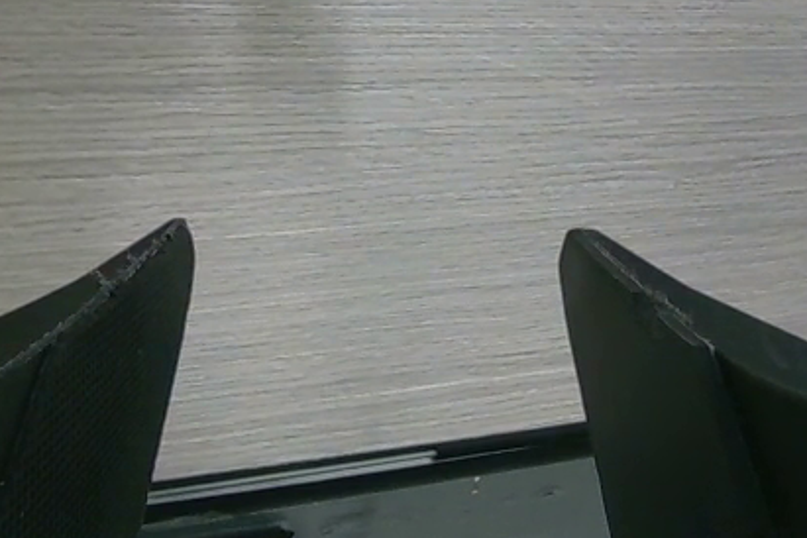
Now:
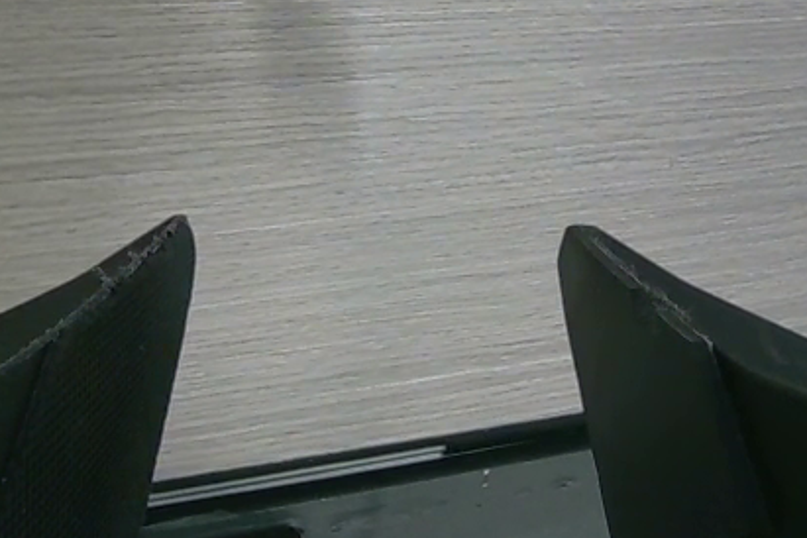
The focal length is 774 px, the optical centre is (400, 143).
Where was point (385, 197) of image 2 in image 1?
[396, 207]
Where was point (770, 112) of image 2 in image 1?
[773, 138]
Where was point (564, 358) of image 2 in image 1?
[560, 369]
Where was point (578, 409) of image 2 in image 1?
[572, 418]
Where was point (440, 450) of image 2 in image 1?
[431, 455]
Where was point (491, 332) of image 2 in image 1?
[491, 343]
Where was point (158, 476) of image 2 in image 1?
[155, 478]
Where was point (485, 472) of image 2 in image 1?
[476, 479]
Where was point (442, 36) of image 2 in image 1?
[463, 49]
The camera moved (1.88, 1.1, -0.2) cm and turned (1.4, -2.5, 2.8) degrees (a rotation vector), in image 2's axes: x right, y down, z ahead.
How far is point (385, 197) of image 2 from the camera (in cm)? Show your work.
Same point in image 1: (396, 207)
Lens distortion: small
Without the rotation = (396, 207) rotated by (-1.4, 2.5, -2.8) degrees = (433, 225)
Disparity in x = 433 - 385 = 48 px
Pixels from centre = 433 - 400 = 33 px
Depth = (focal length · move right - pixels from centre · move ahead) / disparity = (774 · 1.88 - 33 · (-0.2)) / 48 = (1455.12 - (-6.6)) / 48 = 1461.72 / 48 = 30.5 cm
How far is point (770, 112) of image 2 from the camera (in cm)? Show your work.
Same point in image 1: (773, 138)
Lens distortion: small
Without the rotation = (773, 138) rotated by (-1.4, 2.5, -2.8) degrees = (815, 138)
Disparity in x = 815 - 770 = 45 px
Pixels from centre = 815 - 400 = 415 px
Depth = (focal length · move right - pixels from centre · move ahead) / disparity = (774 · 1.88 - 415 · (-0.2)) / 45 = (1455.12 - (-83)) / 45 = 1538.12 / 45 = 34.2 cm
